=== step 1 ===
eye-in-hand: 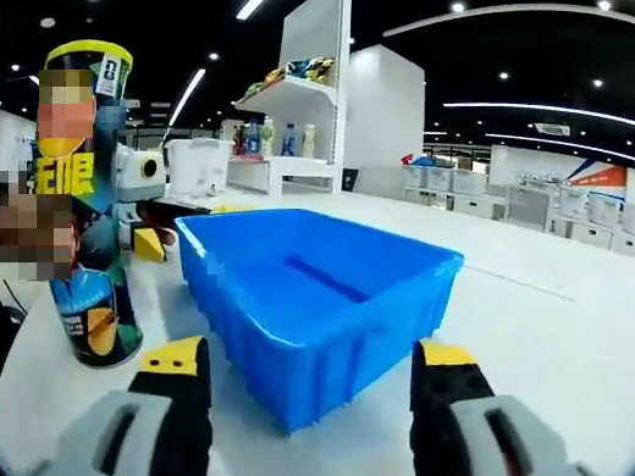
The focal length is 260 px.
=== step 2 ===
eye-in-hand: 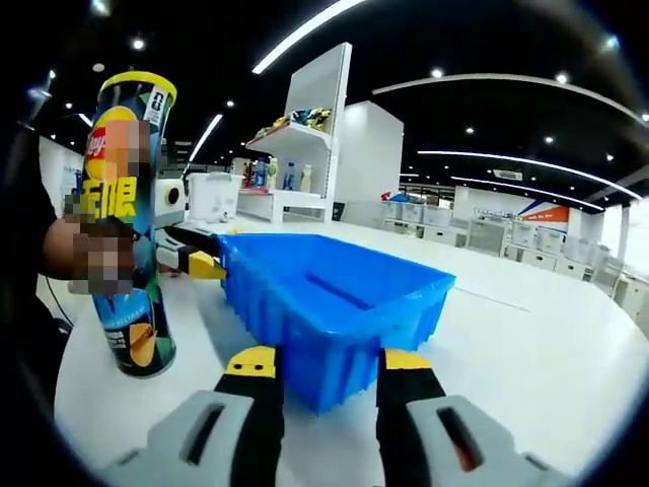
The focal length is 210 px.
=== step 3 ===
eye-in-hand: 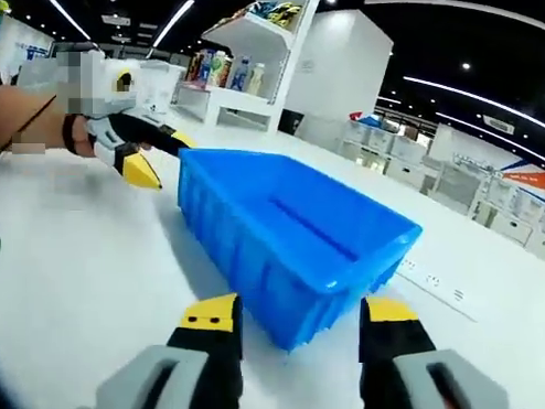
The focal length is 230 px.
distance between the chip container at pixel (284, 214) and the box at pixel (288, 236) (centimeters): 5.6
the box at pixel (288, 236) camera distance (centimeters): 28.2
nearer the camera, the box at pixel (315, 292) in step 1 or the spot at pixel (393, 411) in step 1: spot at pixel (393, 411) in step 1
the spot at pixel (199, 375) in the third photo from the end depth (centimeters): 8.0
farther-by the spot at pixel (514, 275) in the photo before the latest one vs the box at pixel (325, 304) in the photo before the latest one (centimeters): 22.3
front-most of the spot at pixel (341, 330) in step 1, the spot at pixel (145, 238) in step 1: spot at pixel (341, 330) in step 1
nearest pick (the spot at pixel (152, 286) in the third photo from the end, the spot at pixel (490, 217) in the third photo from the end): spot at pixel (152, 286) in the third photo from the end
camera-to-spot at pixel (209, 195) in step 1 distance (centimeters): 96.1
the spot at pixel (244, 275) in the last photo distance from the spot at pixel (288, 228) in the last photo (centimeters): 14.6
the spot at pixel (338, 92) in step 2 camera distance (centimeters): 111.7
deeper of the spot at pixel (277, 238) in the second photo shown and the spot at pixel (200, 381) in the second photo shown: spot at pixel (277, 238) in the second photo shown
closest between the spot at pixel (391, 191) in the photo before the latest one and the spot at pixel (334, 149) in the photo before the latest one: spot at pixel (334, 149) in the photo before the latest one
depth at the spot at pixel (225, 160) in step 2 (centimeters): 557.9
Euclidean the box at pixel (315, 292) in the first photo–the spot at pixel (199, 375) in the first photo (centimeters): 20.0
